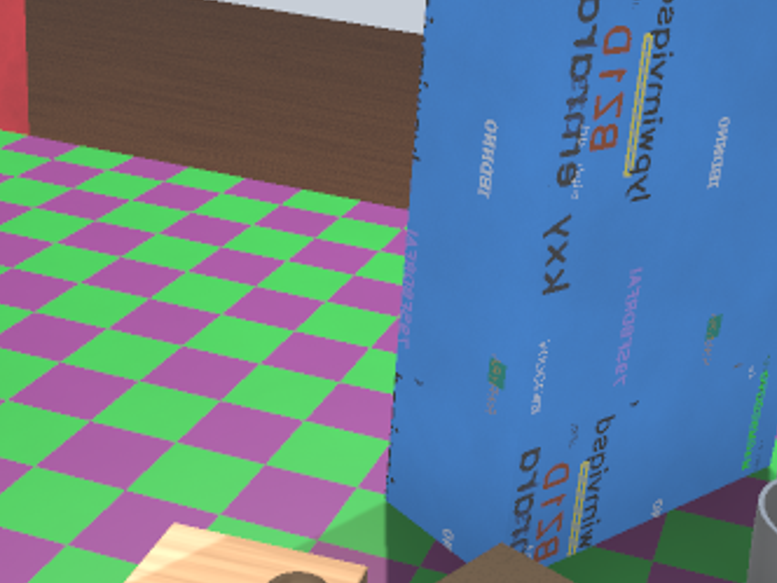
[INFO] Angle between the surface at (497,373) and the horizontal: 90 deg
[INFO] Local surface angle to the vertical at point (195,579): 90 deg
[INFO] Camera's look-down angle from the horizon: 24 deg
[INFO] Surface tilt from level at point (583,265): 90 deg
